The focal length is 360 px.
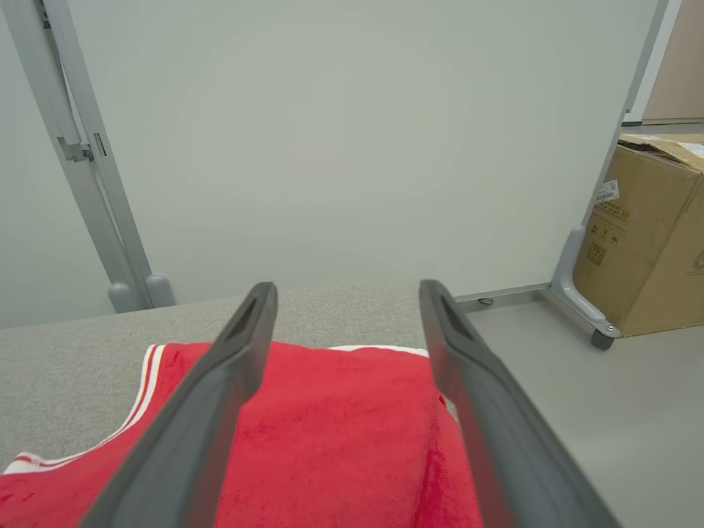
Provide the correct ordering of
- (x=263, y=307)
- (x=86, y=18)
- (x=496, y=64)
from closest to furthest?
(x=263, y=307) → (x=86, y=18) → (x=496, y=64)

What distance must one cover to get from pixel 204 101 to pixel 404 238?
43.0 cm

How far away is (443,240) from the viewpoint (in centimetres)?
75.9

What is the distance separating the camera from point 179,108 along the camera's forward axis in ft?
1.72

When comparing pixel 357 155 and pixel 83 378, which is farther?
pixel 357 155

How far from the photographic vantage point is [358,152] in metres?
0.62

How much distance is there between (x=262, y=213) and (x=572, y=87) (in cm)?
58.9

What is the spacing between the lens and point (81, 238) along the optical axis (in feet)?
1.88

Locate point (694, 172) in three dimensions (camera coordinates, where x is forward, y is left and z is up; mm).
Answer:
(649, -611, 163)

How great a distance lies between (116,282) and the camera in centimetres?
63.7

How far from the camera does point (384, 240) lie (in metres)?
0.73

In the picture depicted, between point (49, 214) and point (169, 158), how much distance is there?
212 mm

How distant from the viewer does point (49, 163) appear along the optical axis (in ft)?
1.67

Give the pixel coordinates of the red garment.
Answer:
(320, 425)

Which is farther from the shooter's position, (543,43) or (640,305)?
(640,305)

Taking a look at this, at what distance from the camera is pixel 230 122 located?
550 millimetres

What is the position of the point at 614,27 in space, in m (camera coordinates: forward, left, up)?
(0.600, -0.440, 0.395)

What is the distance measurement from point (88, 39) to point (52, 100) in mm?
101
